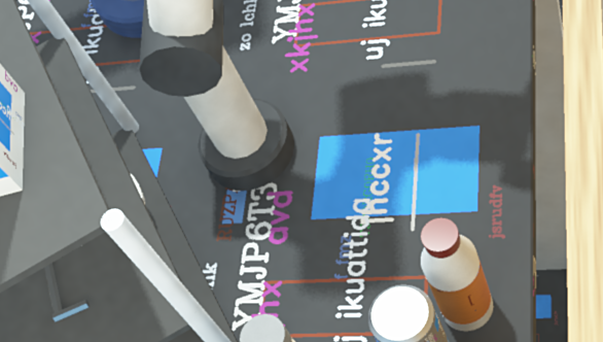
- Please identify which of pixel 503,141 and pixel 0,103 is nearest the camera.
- Pixel 0,103.
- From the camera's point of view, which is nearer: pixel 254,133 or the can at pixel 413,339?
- The can at pixel 413,339.
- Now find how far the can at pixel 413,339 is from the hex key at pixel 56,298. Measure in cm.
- Around 29.5 centimeters.
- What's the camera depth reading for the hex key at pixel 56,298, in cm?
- Around 94.1 centimeters.
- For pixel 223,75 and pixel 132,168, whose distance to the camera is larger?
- Pixel 132,168.
